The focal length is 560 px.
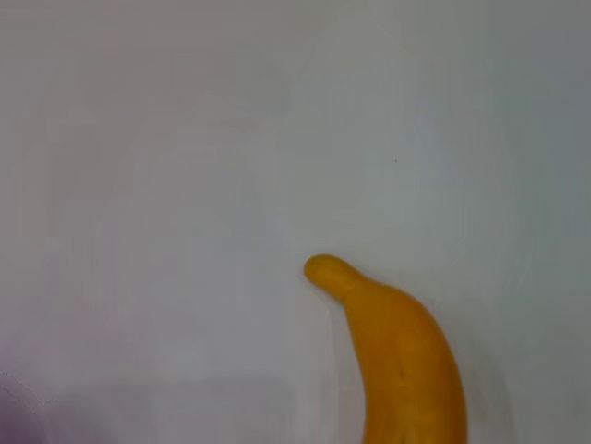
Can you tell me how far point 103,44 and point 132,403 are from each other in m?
0.217

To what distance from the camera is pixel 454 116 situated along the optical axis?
291mm

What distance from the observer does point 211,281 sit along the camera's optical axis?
0.281 m

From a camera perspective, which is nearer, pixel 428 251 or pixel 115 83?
pixel 428 251

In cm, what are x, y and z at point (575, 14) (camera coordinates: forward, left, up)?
(29.8, -14.5, 11.0)

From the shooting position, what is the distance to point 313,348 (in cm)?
26.0

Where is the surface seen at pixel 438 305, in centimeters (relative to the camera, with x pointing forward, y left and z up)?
(25.7, -6.2, -3.8)

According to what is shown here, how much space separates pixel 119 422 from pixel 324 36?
231 millimetres

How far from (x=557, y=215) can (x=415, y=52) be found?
0.381ft

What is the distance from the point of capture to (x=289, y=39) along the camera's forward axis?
12.84 inches

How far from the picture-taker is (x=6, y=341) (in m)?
0.289

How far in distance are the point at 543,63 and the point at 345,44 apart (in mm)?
105

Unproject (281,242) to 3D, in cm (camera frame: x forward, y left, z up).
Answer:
(28.2, 1.0, -1.0)

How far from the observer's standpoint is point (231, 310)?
274mm

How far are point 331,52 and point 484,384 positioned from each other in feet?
0.633

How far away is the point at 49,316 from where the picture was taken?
11.37 inches

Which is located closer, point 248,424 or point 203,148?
point 248,424

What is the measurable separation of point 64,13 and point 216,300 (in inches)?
8.95

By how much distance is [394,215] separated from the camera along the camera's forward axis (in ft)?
0.908

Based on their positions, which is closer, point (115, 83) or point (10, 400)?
point (10, 400)

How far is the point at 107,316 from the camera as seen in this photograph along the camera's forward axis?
0.929 ft
